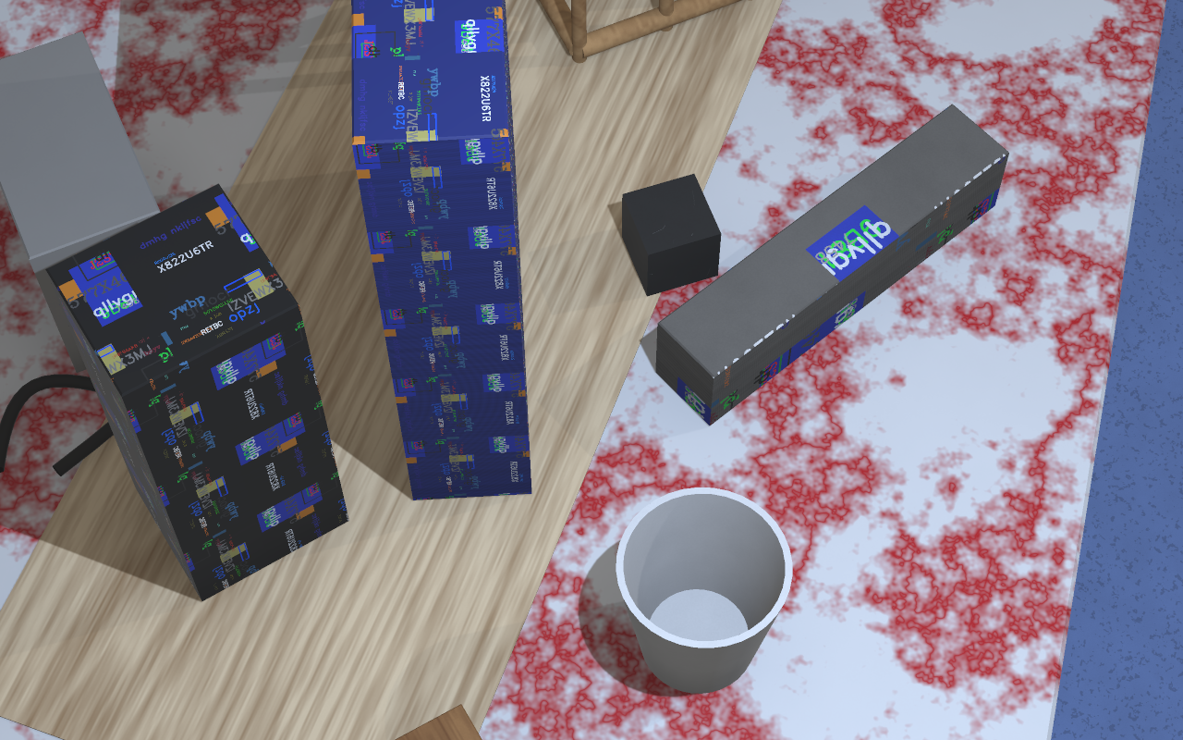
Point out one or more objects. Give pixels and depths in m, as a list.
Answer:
- box (829, 264): 0.999 m

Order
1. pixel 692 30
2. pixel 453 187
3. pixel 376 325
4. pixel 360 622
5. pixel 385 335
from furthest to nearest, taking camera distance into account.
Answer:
pixel 692 30, pixel 376 325, pixel 360 622, pixel 385 335, pixel 453 187

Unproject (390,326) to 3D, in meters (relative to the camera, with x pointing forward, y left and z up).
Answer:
(0.858, 0.079, 0.017)

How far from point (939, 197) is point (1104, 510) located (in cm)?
71.1

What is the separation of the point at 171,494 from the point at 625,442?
0.739 ft

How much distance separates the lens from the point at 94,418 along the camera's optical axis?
1014 mm

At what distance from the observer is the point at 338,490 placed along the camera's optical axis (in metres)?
0.96

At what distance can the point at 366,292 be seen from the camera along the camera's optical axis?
1047 millimetres

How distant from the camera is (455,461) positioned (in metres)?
0.96

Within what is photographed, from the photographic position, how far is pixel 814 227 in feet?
3.31

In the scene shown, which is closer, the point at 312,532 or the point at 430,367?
the point at 430,367

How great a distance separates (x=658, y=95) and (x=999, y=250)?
189 millimetres

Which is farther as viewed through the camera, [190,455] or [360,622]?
[360,622]

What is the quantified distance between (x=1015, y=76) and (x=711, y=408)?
0.26m

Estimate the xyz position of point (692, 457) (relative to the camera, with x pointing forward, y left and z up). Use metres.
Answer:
(1.002, -0.047, -0.040)

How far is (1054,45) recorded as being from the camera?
1.12m

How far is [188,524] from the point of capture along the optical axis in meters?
0.91

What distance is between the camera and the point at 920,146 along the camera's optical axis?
1.03m
